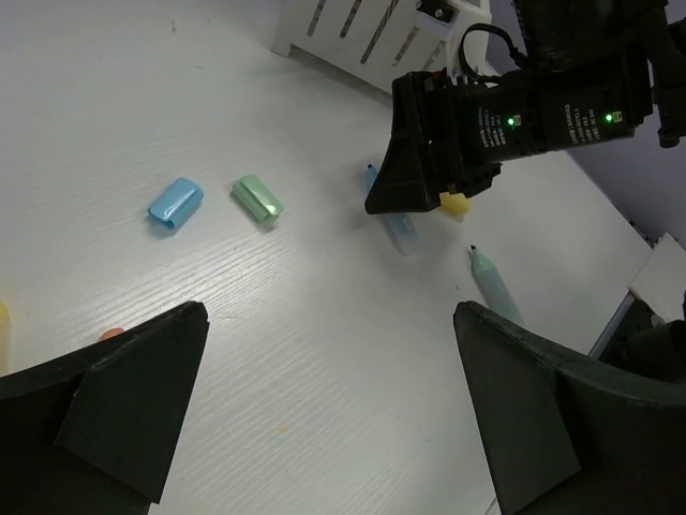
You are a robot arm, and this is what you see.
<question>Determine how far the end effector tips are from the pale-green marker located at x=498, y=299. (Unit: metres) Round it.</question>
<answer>0.30 metres.</answer>
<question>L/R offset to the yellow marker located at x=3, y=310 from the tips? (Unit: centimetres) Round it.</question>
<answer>19 centimetres to the left.</answer>
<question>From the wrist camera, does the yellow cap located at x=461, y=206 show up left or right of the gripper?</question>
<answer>Right.</answer>
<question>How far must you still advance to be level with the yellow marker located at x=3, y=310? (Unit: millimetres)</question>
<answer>46 millimetres.</answer>
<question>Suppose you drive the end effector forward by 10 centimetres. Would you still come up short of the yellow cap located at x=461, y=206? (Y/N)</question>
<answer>Y.</answer>
